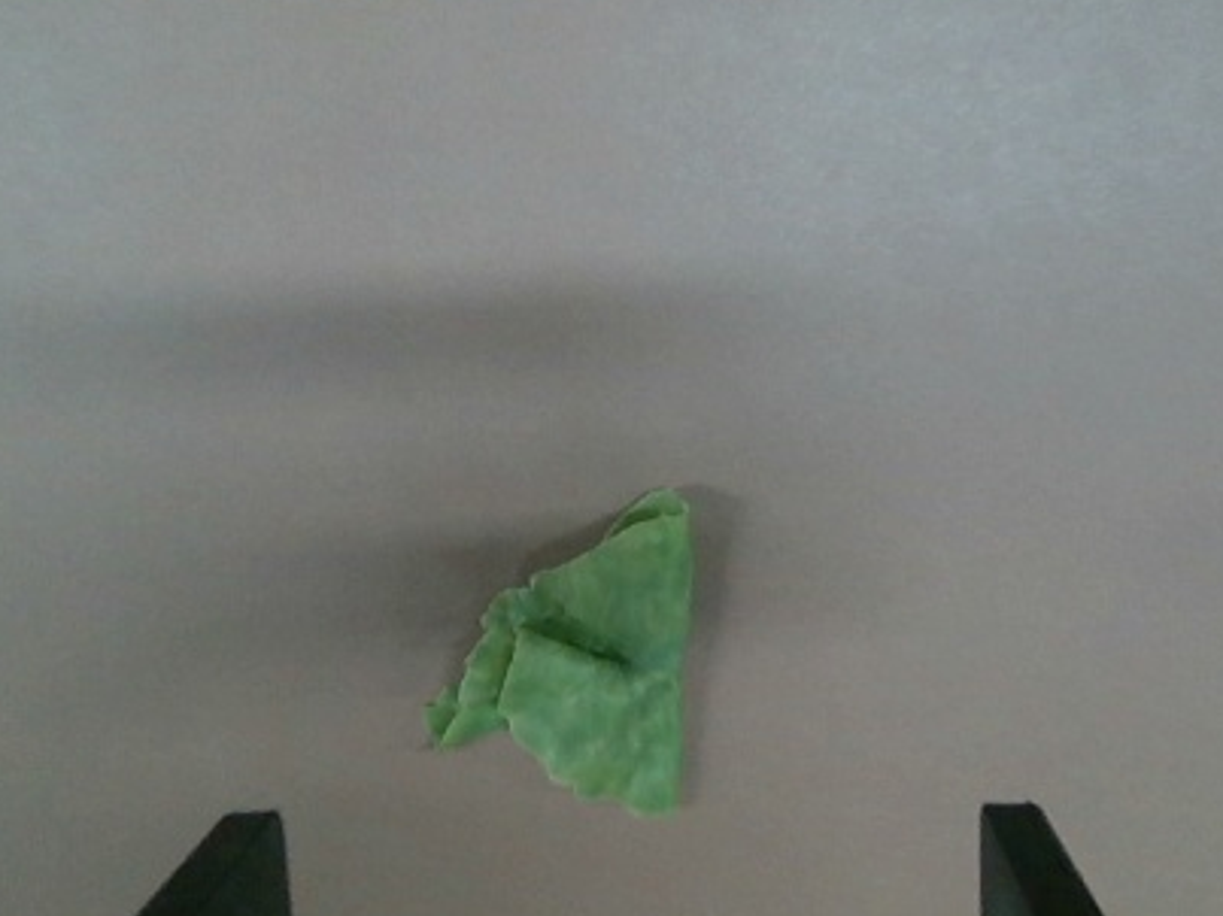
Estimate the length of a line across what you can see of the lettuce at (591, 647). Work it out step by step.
True span ≈ 7.4 cm
Opposite edges: (478, 642), (688, 653)
Apparent span = √((688 - 478)² + (653 - 642)²) = 210 px
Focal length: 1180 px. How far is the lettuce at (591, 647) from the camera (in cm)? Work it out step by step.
Depth = focal length × true span / apparent span = 1180 × 7.4 / 210 = 41.6 cm
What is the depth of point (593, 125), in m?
0.385
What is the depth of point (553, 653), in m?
0.406
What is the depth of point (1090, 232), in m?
0.387
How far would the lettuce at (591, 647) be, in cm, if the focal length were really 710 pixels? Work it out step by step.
Depth = focal length × true span / apparent span = 710 × 7.4 / 210 = 25.0 cm
